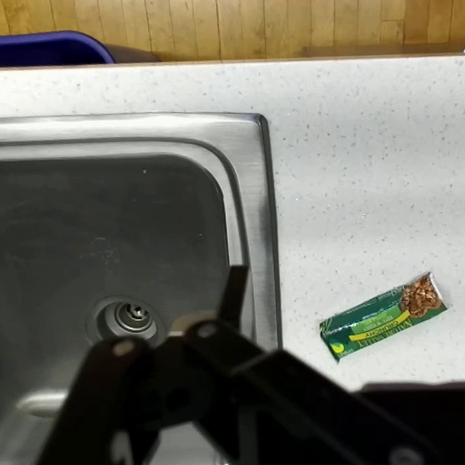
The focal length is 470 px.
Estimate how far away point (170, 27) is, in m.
1.256
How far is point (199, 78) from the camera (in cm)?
40.6
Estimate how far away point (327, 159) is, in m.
0.434
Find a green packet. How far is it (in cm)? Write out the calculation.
Pixel: (406, 305)
Endpoints: (325, 343), (438, 291)
Size in pixels = √((438 - 325)² + (343 - 291)²) = 124 px
Real size ≈ 13.0 cm
Depth = focal length × real size / size in pixels = 470 × 13.0 / 124 = 49.3 cm
